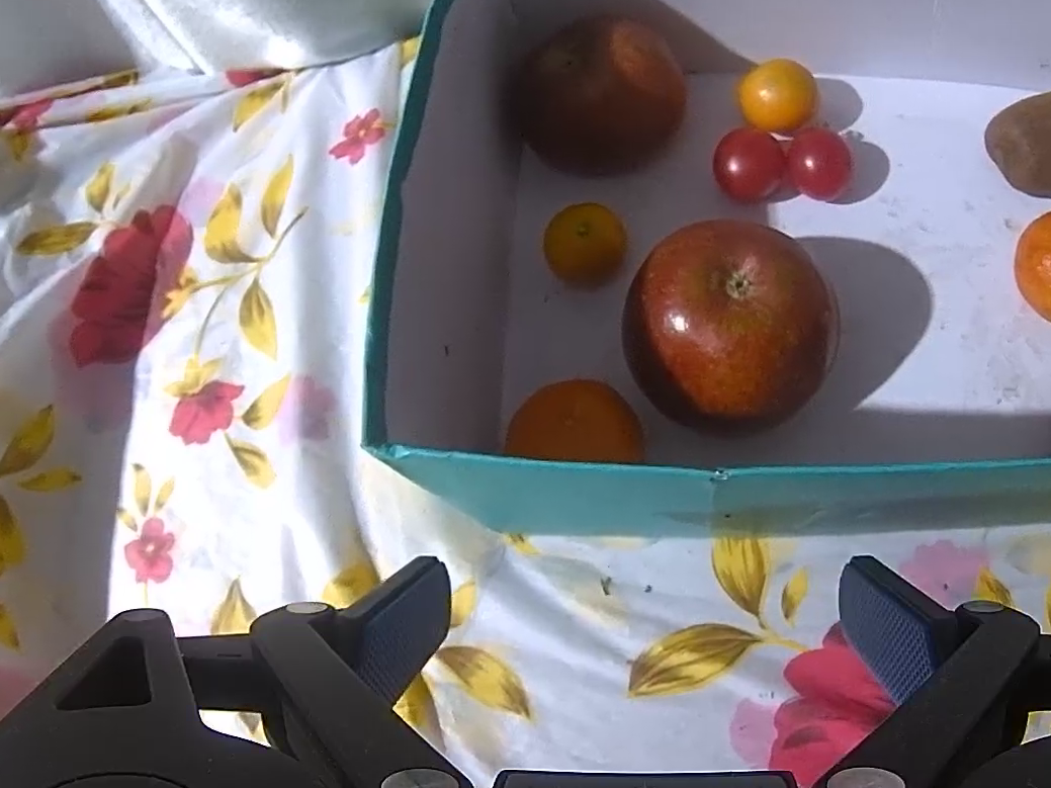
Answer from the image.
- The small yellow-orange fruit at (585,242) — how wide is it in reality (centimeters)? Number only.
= 3.1
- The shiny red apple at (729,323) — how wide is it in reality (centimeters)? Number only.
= 6.6
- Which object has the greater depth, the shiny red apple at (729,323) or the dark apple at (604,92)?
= dark apple
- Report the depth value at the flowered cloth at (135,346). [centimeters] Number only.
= 30.4
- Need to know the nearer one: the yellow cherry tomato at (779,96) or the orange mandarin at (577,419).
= orange mandarin
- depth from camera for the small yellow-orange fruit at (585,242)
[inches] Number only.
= 10.5
